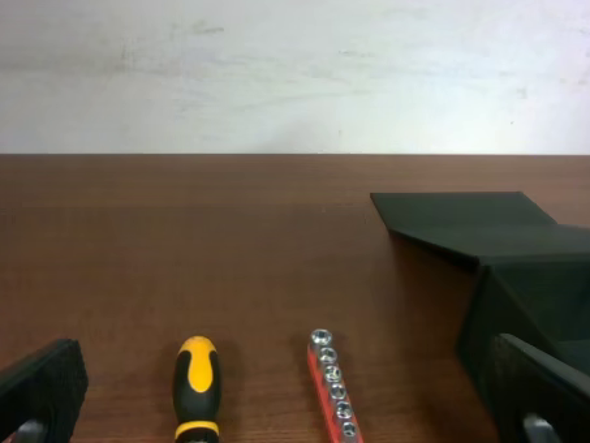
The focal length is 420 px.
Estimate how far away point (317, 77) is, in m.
0.57
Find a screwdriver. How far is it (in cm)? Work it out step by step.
Pixel: (198, 369)
Edge pixels: (173, 389), (220, 389)
Span in pixels = 220 − 173 = 47 px
Actual span ≈ 2.8 cm
Distance from the camera = focal length × actual span / span in pixels = 420 × 2.8 / 47 = 25.0 cm
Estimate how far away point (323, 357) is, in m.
0.28
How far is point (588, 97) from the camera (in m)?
0.63
